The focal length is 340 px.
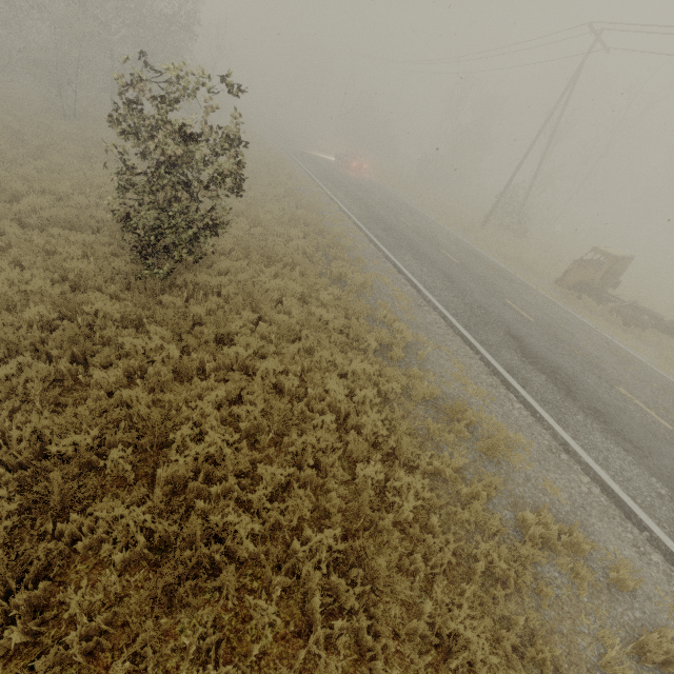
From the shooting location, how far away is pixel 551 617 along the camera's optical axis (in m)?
4.61

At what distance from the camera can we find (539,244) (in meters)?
25.1

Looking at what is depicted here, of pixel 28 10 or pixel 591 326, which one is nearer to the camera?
pixel 591 326

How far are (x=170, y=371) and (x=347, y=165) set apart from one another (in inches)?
1255

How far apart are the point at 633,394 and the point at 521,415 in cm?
444

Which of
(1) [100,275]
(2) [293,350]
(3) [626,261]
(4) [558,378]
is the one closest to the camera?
(2) [293,350]

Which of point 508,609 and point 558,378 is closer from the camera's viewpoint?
point 508,609

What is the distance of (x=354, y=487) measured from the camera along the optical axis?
5.70 m

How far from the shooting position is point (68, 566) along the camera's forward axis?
3.96 meters

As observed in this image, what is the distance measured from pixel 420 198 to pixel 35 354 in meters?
29.2

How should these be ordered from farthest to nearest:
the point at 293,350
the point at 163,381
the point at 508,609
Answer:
1. the point at 293,350
2. the point at 163,381
3. the point at 508,609

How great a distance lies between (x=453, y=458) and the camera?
21.3ft

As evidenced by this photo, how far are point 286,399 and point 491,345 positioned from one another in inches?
272

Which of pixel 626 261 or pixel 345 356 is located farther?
pixel 626 261

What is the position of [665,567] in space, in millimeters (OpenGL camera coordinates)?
(5483, -3846, -5633)

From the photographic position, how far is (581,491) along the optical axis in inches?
260

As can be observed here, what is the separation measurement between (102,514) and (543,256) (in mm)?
25210

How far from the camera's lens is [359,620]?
4.02 metres

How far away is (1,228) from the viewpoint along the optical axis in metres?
9.06

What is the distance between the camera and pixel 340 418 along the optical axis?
677 cm

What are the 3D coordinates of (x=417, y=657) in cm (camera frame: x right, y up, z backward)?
(94, -374, -393)
